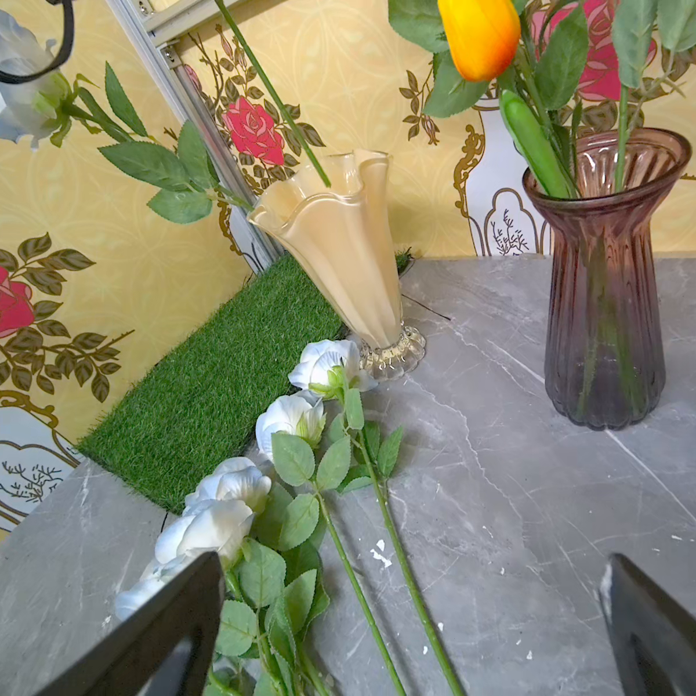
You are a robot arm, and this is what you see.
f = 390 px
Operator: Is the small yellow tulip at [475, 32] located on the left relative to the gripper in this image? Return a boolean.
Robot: False
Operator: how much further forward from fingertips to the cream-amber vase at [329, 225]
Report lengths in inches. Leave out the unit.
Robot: 11.5
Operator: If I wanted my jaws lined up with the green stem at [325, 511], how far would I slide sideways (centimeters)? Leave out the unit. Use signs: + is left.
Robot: +7.7
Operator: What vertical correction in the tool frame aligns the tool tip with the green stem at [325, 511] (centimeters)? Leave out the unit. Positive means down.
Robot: +20.4
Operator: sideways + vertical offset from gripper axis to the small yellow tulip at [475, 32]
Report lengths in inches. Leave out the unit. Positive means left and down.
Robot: [-1.2, -5.1]
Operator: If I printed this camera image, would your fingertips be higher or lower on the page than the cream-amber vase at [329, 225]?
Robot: Lower
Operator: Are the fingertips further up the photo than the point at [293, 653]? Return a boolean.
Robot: True
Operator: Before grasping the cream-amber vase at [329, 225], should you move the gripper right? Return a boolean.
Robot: False
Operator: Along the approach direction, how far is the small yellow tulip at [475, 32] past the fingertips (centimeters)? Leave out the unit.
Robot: 16.1
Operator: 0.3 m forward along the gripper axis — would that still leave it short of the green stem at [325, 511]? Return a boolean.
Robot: False
